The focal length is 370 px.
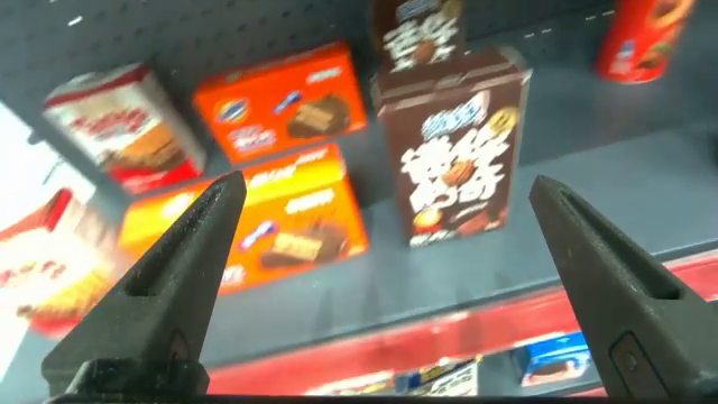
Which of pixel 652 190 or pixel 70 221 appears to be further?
pixel 652 190

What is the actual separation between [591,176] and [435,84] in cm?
21.2

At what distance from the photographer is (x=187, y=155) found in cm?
44.3

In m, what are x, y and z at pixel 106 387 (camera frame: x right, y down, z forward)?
(-0.043, 0.030, 0.062)

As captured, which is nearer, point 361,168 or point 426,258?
point 426,258

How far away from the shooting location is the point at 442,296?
29.6cm

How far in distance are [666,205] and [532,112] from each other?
0.162 meters

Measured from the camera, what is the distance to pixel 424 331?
28.7 cm

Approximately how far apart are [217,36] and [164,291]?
0.393 metres

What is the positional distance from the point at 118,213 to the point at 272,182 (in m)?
0.308

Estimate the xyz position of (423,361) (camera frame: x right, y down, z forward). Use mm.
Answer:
(52, 124, 299)

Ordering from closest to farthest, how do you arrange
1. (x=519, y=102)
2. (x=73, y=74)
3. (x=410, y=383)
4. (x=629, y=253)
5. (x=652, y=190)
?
(x=629, y=253) → (x=519, y=102) → (x=652, y=190) → (x=73, y=74) → (x=410, y=383)

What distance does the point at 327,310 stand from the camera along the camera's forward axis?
0.310 meters

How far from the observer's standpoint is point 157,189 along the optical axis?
1.543 ft

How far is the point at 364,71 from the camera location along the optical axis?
454 millimetres

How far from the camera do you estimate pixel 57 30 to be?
367 mm

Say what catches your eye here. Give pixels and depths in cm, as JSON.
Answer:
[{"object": "orange box", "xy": [291, 219], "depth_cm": 28.4}, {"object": "brown box", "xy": [456, 146], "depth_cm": 24.8}]

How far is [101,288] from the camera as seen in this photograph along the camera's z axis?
30.1 centimetres
